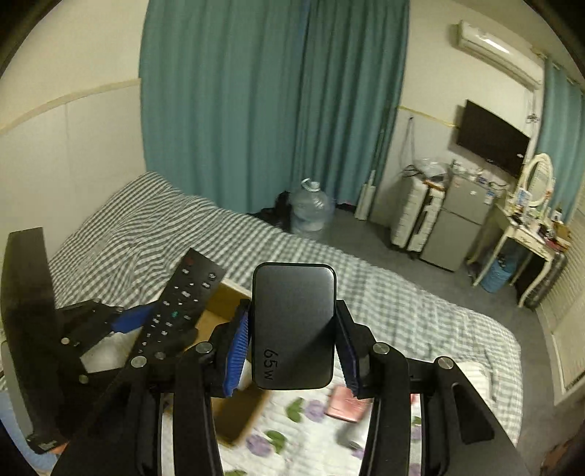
Locate a bed and estimate the distance from the camera (m). (x=384, y=293), 0.479 metres
Which is closer to where the photo was taken from, the dark grey charger or pixel (x=181, y=217)? dark grey charger
So how much further back is pixel (x=443, y=216) than the box at (x=238, y=409), then in m? 1.145
